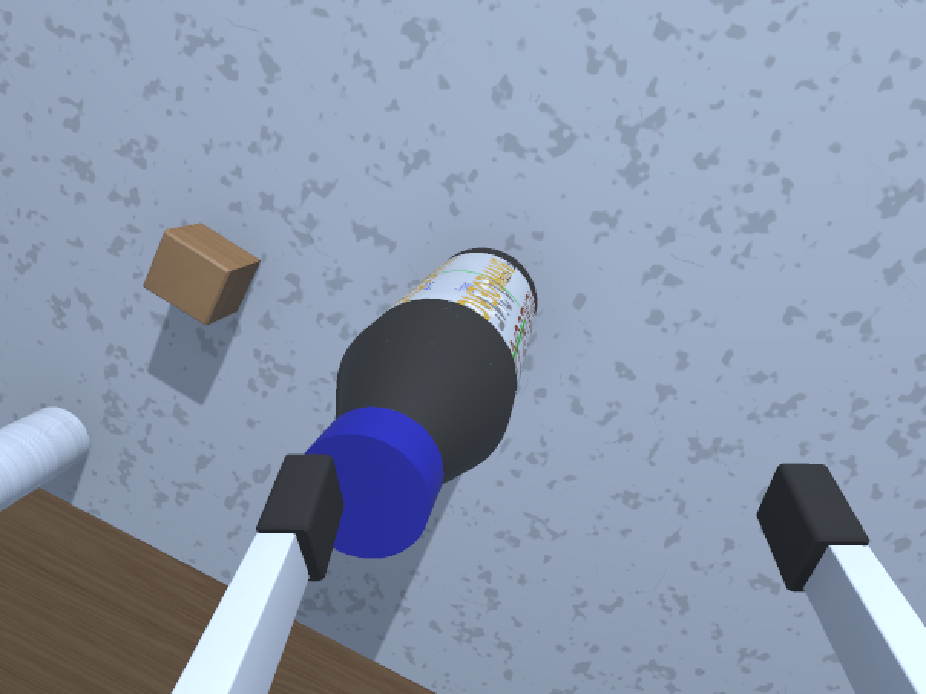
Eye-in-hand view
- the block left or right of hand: Left
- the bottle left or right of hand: Left
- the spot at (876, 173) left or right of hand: Right
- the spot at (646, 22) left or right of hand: Right
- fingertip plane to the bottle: 3 cm
